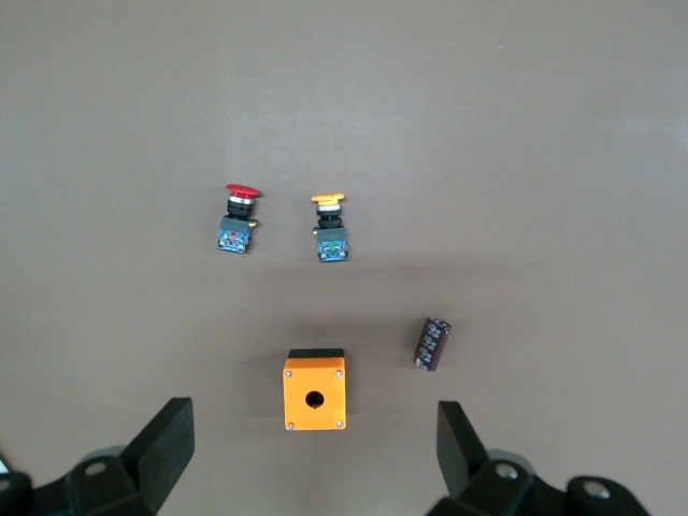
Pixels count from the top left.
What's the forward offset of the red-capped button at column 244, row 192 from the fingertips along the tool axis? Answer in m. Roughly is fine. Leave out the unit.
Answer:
0.34
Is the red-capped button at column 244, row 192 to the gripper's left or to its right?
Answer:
left
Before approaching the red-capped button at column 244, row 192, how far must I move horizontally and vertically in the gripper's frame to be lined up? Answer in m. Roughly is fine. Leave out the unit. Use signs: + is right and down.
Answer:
[-0.11, -0.10]
